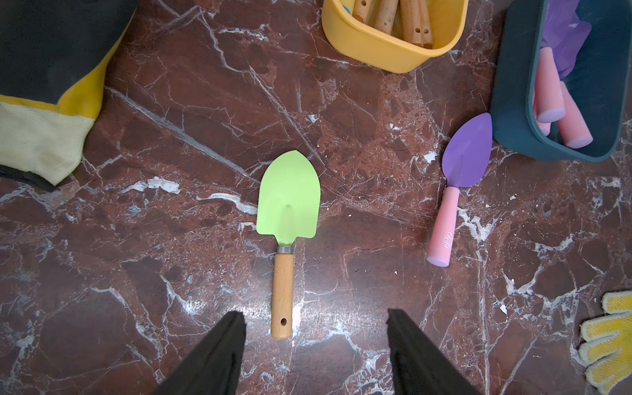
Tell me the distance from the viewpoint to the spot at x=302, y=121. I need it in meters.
0.273 m
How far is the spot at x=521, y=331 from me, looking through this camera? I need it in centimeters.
34.3 cm
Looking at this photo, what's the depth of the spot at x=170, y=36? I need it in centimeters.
24.3 cm
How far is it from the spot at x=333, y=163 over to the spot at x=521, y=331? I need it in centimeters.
38.4 cm
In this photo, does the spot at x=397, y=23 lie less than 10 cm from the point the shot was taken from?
No
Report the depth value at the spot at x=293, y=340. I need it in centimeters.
26.8 cm
